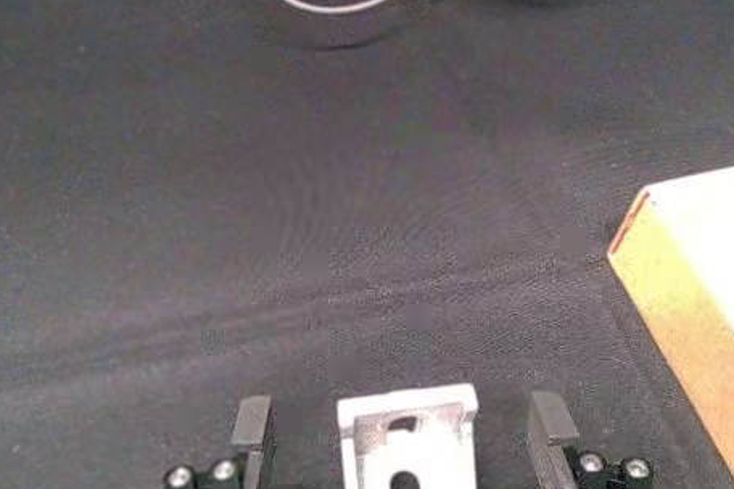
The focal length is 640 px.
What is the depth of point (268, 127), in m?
0.274
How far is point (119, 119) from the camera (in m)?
0.275
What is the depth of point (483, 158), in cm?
26.6
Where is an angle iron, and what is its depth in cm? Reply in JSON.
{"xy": [409, 468], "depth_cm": 18.4}
